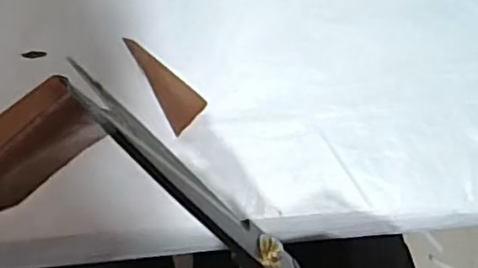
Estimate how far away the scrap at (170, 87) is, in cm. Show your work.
Opposite edges: (126, 38), (179, 136)
Actual size ~ 6.4 cm
Size in the image = sqrt((179 - 126)**2 + (136 - 38)**2) = 111 px
Focal length ~ 620 px
Depth = focal length * actual size / size in the image = 620 * 6.4 / 111 = 35.7 cm
